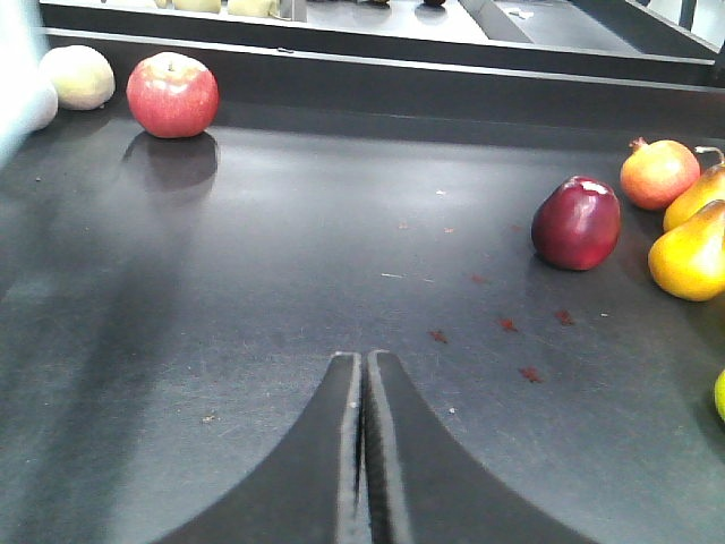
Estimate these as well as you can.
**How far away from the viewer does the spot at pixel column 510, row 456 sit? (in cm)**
37.6 centimeters

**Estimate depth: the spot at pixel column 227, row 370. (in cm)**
40.7 centimeters

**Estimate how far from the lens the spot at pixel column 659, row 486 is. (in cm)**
36.9 centimeters

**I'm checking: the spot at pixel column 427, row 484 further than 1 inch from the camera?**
yes

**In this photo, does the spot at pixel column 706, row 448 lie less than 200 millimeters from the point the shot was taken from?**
no

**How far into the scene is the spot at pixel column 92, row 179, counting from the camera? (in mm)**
590 millimeters

